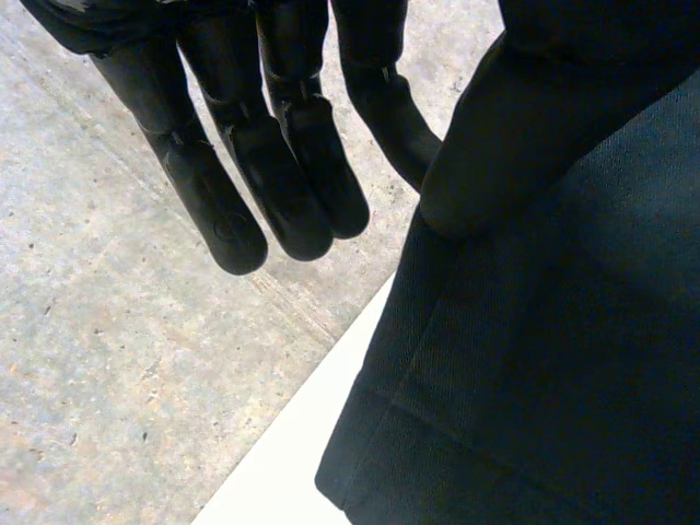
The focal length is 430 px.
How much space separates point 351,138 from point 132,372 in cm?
39.0

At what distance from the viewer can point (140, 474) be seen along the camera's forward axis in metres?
0.447

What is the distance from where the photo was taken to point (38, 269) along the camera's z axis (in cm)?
43.7

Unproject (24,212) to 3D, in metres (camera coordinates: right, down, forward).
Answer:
(-0.336, -0.055, 0.438)

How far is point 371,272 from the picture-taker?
0.566 m

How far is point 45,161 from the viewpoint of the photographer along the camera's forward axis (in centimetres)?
45.0

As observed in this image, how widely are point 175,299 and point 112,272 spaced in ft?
0.232

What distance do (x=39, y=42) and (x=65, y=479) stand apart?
460 mm

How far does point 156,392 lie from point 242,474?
127 millimetres

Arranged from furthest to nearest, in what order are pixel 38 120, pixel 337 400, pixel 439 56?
1. pixel 439 56
2. pixel 38 120
3. pixel 337 400

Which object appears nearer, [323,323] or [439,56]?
[323,323]

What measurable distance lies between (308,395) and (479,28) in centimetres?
61.6

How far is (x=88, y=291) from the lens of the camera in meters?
0.450

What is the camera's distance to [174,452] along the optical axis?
46.1cm

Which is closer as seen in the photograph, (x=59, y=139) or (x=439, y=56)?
(x=59, y=139)

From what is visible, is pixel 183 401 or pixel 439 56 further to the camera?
pixel 439 56

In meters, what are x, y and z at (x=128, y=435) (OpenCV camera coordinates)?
(-0.234, 0.179, 0.448)

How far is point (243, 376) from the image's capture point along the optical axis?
495 mm

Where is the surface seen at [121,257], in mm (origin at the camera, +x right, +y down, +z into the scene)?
(-249, -9, 465)

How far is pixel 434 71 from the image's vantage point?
2.100 feet

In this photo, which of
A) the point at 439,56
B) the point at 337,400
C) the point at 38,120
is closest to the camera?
the point at 337,400

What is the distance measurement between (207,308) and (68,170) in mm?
209

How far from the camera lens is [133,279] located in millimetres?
467
